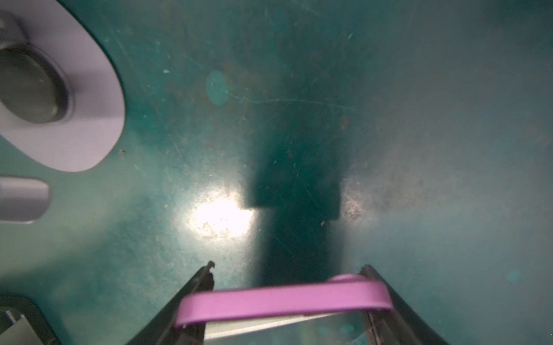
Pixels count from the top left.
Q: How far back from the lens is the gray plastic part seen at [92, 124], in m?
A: 0.104m.
